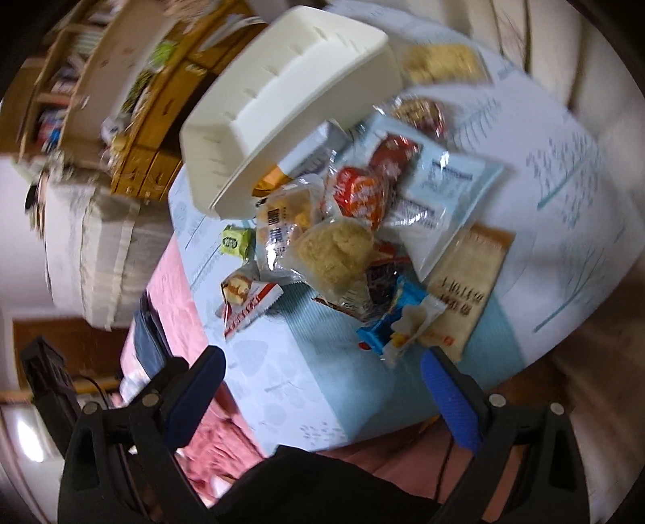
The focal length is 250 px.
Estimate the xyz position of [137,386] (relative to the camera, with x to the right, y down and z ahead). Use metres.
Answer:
(-0.970, 0.570, 0.925)

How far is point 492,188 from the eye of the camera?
19.1 cm

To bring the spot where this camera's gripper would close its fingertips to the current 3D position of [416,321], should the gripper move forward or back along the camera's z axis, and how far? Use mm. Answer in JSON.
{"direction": "forward", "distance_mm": 75}

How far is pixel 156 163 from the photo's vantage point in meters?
0.988

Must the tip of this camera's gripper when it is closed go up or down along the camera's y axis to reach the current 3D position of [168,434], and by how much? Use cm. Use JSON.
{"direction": "down", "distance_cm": 1.8}

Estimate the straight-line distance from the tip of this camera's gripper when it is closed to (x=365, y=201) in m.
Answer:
0.134

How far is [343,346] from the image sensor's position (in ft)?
0.918

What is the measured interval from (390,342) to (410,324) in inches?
1.01

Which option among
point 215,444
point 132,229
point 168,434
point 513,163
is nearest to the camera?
point 168,434

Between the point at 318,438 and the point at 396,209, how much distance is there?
0.313 meters

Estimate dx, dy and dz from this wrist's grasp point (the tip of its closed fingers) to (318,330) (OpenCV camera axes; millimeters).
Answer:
(-7, 28, 168)

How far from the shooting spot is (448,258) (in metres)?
0.205

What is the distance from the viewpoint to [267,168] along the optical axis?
26.6 centimetres

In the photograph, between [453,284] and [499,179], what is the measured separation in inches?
4.71

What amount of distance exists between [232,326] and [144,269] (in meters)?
1.670

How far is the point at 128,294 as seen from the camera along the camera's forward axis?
153.3 cm

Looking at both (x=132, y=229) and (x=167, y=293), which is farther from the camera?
(x=132, y=229)

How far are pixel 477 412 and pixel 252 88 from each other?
51.6cm

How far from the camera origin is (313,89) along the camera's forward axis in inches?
11.74

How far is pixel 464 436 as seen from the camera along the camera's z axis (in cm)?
6.8

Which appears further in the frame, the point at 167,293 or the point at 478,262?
the point at 167,293

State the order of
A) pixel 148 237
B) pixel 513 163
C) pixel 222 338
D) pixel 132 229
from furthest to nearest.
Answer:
pixel 148 237 → pixel 132 229 → pixel 222 338 → pixel 513 163

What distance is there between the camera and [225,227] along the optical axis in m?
0.374

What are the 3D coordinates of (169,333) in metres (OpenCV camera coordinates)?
(-0.603, 0.217, 0.816)

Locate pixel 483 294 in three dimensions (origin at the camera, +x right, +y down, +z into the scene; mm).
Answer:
(147, 15, 192)

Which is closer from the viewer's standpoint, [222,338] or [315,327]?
[315,327]

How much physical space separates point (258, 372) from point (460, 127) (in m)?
0.429
